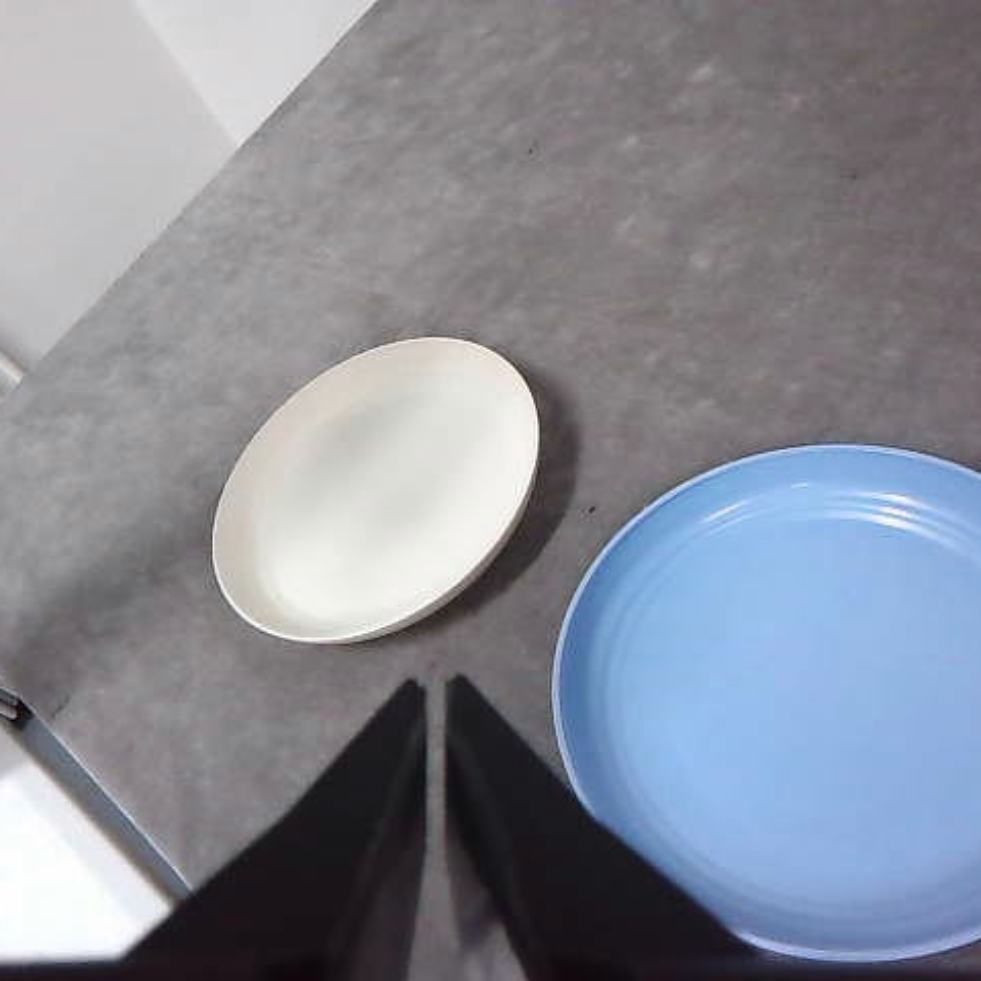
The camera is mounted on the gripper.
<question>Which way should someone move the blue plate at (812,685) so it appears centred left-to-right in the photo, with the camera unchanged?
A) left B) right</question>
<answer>A</answer>
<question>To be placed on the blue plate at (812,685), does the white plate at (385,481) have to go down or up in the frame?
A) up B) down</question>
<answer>B</answer>
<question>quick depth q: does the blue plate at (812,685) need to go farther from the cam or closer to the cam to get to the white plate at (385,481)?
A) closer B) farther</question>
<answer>B</answer>
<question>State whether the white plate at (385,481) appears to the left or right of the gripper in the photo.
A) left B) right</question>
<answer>A</answer>
